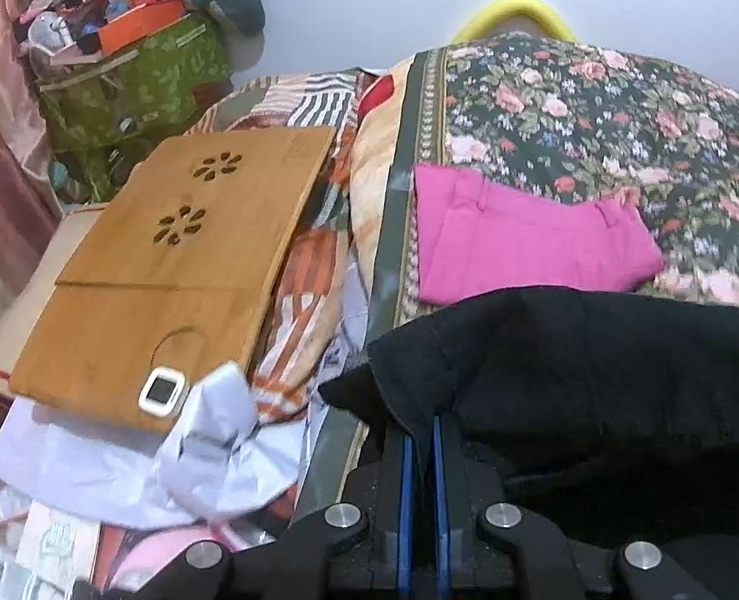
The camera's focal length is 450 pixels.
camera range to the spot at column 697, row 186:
41 cm
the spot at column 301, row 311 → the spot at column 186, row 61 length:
110 cm
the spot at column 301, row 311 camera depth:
48 cm
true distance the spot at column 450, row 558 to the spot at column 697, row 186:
53 cm
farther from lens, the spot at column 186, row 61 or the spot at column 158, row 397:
the spot at column 186, row 61
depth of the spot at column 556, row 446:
12 cm
